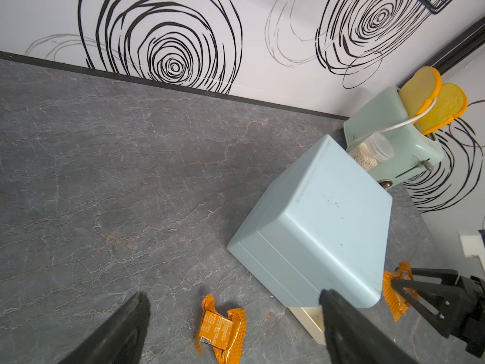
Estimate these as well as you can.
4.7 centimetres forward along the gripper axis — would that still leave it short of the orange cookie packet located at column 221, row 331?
yes

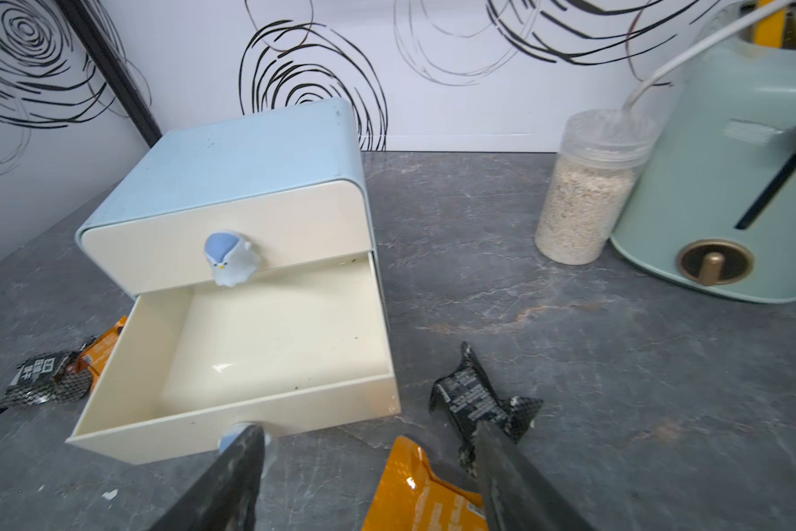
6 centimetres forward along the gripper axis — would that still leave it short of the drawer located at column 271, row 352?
yes

